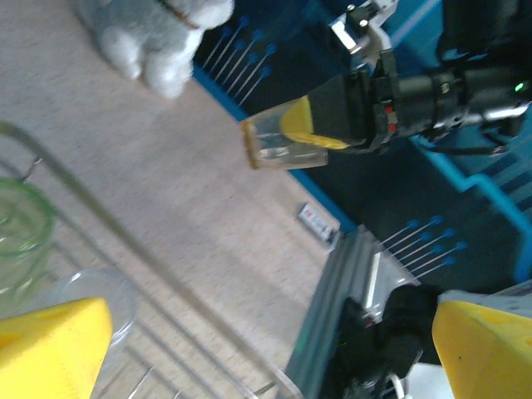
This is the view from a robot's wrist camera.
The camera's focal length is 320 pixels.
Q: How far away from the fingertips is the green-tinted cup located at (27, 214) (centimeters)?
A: 18.7
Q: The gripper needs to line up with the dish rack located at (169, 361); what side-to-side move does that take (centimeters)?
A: left 9.5
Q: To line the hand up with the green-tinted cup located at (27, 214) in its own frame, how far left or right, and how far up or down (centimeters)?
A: left 15.3, down 2.7
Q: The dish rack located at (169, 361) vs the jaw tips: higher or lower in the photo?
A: lower
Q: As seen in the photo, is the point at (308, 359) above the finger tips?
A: no
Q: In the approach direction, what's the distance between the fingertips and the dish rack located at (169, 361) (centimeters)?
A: 13.1
